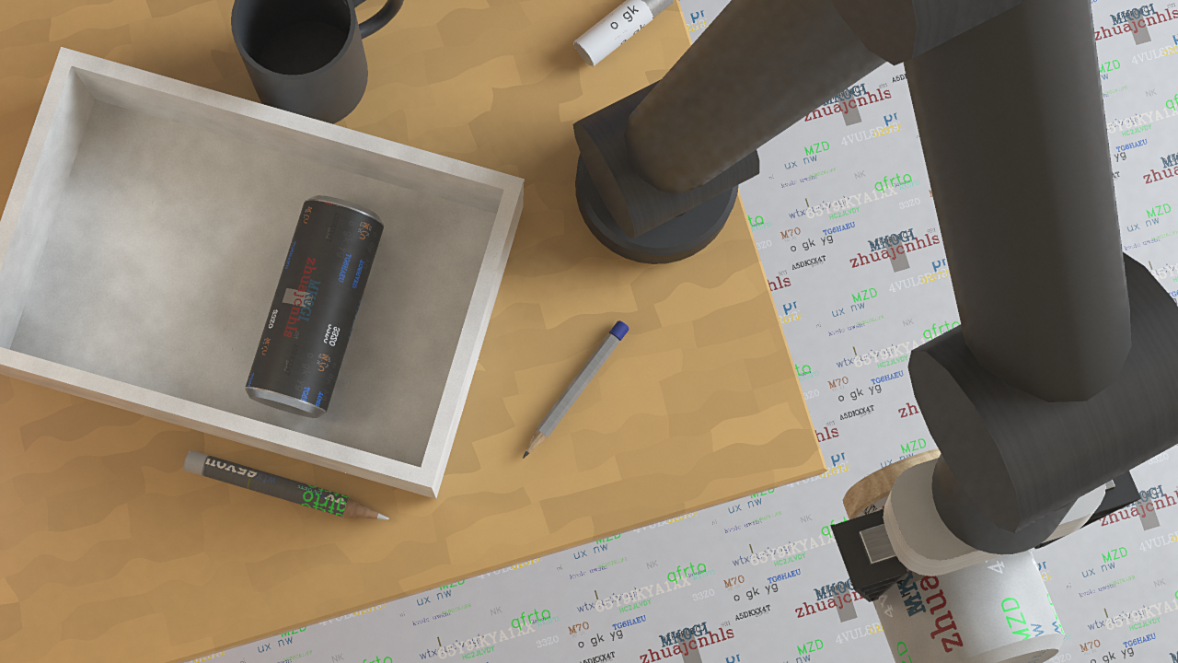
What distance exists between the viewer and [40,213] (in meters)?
1.241

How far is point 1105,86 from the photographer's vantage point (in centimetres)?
227.7

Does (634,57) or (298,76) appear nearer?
(298,76)

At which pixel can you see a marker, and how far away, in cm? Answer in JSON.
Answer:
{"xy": [276, 486], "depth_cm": 124.0}

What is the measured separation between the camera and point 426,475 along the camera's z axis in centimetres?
118.3

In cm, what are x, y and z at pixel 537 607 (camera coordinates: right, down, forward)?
(-5.7, 30.2, 214.6)

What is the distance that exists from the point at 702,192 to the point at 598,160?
0.066 metres

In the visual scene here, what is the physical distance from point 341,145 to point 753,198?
106.9 centimetres

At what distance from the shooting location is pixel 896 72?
2.270m

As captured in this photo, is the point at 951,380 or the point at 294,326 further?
the point at 294,326

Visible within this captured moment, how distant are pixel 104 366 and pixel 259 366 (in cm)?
11.4

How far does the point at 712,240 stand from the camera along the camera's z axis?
50.91 inches

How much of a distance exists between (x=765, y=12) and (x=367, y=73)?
587 millimetres

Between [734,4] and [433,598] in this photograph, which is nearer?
[734,4]

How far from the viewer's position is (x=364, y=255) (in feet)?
4.059

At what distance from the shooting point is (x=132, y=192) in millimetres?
1280

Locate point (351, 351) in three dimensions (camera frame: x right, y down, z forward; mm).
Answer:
(-154, 13, 1267)

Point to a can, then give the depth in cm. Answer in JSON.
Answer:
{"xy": [315, 307], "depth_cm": 121.8}

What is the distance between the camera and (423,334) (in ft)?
4.171
